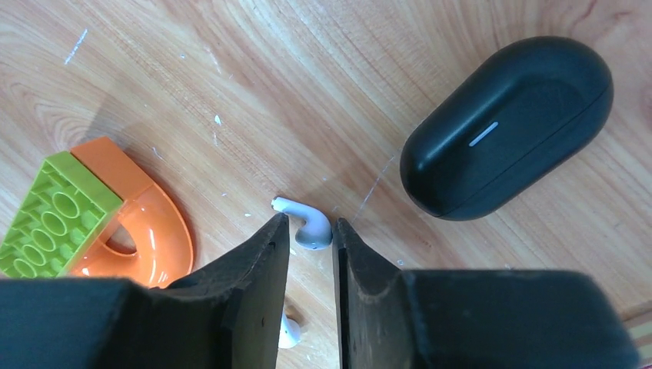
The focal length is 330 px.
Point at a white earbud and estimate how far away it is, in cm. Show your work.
Position in the image: (313, 237)
Edge pixels: (290, 199), (325, 247)
Size in the image = sqrt((325 - 290)^2 + (247 - 199)^2) = 59 px
True size: about 2.8 cm
Depth = focal length * true size / size in the image = 330 * 2.8 / 59 = 15.7 cm
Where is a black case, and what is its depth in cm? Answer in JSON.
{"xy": [533, 100], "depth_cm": 9.2}
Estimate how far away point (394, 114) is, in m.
0.125
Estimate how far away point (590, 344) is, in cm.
3.0
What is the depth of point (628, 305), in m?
0.135
